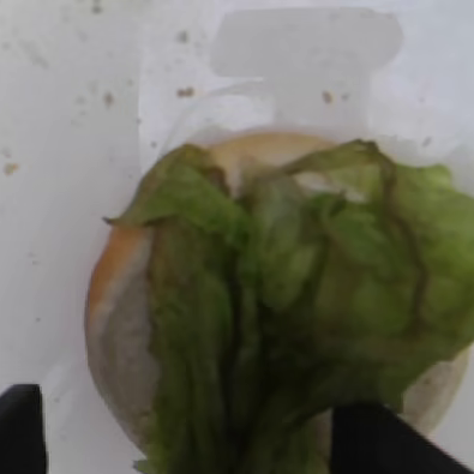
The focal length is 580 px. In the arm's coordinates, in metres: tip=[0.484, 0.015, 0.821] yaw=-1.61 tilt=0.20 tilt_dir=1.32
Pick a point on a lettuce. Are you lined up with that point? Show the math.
Lettuce: pixel (307, 294)
Spot straight below the gripper: (189, 427)
Gap right in the picture ≈ 0.022 m
Gap up in the picture ≈ 0.029 m
Picture right, in the arm's axes = (cos(yaw), sin(yaw)) = (cos(-1.61), sin(-1.61)) = (-0.039, -0.999)
Picture up, in the arm's axes = (-sin(yaw), cos(yaw)) = (0.999, -0.039)
Move = gap right · picture right + gap up · picture up = 0.022 · (-0.039, -0.999) + 0.029 · (0.999, -0.039) = (0.028, -0.023) m
New position = tip + move = (0.484, 0.015) + (0.028, -0.023) = (0.512, -0.008) m
Distance to move = √(0.028² + (-0.023)²) = 0.036 m
Lined up (within 0.02 m)? 0.036 ≥ 0.02, so no
